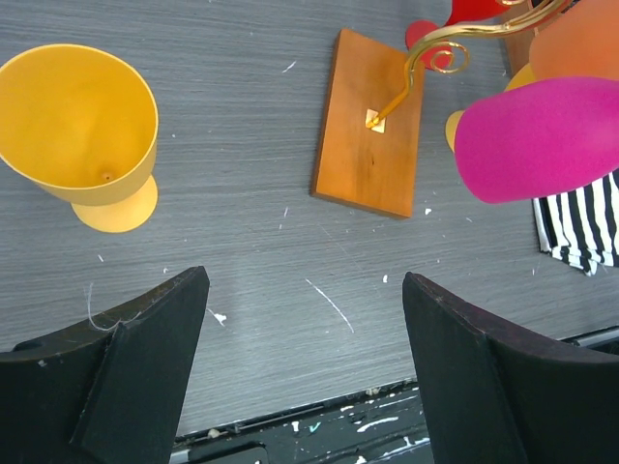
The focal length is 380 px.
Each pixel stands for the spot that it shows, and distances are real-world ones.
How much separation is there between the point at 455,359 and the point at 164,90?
1.276 feet

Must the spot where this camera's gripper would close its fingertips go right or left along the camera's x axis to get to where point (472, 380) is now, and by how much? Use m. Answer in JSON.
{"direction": "right", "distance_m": 0.040}

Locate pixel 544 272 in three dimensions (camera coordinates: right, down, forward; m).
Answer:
(0.328, 0.054, 0.525)

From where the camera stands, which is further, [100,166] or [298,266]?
[298,266]

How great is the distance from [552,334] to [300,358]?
1.189 feet

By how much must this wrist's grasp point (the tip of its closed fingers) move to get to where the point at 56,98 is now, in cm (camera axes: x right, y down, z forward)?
(-15.8, -10.3, 8.7)

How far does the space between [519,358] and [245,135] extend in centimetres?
38.0

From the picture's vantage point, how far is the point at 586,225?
0.56 metres

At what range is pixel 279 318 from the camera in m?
0.39

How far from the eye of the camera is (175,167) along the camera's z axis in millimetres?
378

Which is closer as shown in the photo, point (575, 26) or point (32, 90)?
point (32, 90)

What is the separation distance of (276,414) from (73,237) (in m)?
0.25

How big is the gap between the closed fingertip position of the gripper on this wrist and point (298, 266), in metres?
0.26

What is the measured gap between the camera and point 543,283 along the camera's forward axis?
52.0 cm

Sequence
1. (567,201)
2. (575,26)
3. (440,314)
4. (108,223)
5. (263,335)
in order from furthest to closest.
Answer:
(567,201), (263,335), (108,223), (575,26), (440,314)

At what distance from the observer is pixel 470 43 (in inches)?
21.68

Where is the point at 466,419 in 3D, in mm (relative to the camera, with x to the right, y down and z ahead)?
(38, 44, 90)

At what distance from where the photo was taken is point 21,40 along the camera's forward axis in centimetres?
34.9

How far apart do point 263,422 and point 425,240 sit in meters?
0.28

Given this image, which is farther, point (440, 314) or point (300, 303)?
point (300, 303)

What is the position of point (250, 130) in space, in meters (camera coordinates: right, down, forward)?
(-0.065, -0.112, 0.411)

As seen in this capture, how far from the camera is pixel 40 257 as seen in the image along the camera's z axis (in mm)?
326

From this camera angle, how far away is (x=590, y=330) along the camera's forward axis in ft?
1.76

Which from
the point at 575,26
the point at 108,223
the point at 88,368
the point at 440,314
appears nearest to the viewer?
the point at 88,368

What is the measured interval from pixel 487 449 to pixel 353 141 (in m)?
0.38

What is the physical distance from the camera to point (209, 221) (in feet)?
1.25

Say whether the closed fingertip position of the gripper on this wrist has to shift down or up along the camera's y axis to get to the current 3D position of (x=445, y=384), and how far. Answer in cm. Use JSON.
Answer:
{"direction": "down", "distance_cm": 2.4}
